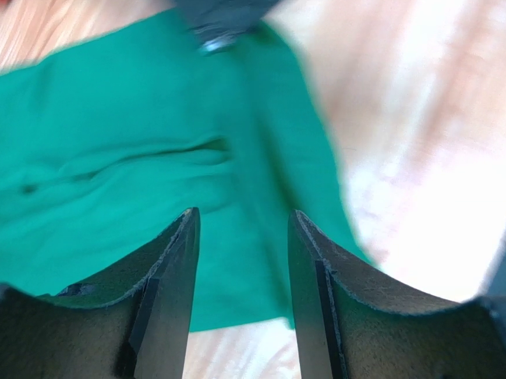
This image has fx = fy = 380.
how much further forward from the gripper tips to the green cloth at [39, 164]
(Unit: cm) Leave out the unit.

10

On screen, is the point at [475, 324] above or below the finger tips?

below

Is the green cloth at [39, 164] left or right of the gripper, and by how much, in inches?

left: 6

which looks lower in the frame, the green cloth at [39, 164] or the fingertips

the fingertips

